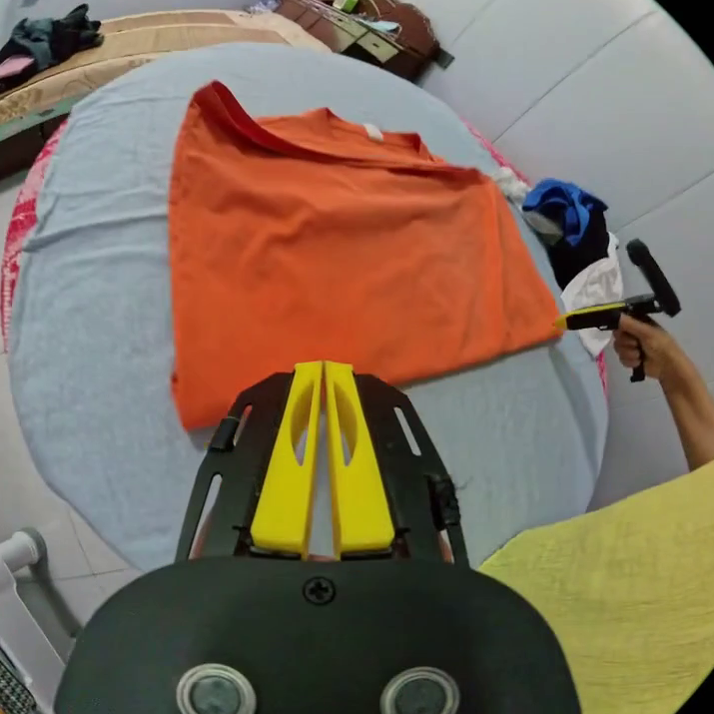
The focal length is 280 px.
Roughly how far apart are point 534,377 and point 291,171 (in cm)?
48.4

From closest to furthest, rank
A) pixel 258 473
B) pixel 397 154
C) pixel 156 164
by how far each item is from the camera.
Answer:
pixel 258 473, pixel 156 164, pixel 397 154

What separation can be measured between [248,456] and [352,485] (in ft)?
0.103

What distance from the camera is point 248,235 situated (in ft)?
0.817

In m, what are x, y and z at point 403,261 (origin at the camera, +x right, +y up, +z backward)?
(0.060, 0.120, -0.343)

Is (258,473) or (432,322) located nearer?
(258,473)

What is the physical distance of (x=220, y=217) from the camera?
24.0 centimetres

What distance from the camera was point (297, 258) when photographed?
0.270 metres

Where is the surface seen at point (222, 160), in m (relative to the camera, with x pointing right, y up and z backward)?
(-0.149, 0.234, -0.260)

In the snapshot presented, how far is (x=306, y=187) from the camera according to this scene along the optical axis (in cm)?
30.4

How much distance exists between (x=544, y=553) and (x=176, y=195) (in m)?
0.689

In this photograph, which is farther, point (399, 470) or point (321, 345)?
point (321, 345)

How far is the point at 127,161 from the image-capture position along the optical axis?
210 mm

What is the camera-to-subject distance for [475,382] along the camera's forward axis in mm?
352

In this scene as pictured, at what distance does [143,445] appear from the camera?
0.532ft

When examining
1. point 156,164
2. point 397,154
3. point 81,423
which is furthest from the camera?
point 397,154

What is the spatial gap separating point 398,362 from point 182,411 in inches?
8.15

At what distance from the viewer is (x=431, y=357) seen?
316mm

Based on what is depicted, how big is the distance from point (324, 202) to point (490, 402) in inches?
13.00

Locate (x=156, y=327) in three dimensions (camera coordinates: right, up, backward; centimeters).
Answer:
(-16.1, 2.7, -19.1)

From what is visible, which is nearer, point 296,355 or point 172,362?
point 172,362

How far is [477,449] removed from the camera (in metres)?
0.322

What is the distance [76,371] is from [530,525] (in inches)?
22.75
